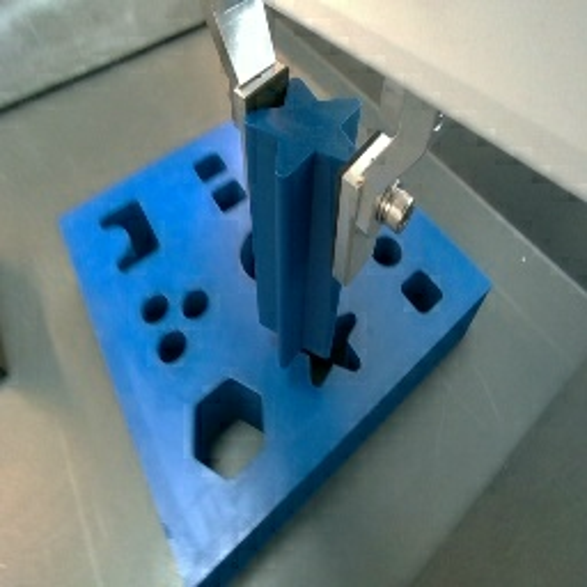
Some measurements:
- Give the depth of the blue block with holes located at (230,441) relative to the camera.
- 24.8 cm
